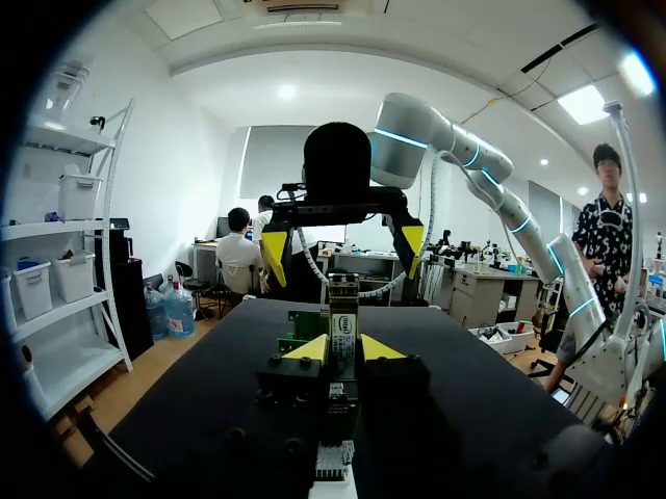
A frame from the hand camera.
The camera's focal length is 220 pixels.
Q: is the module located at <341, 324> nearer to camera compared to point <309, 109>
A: Yes.
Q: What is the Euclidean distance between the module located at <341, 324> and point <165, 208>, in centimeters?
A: Roughly 261.5 cm in a straight line.
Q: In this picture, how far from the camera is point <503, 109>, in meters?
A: Close to 1.544 m.
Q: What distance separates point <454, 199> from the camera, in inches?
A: I'd estimate 117.3 in.
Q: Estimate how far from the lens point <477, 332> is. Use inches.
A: Roughly 65.7 in.
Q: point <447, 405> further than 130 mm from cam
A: Yes.
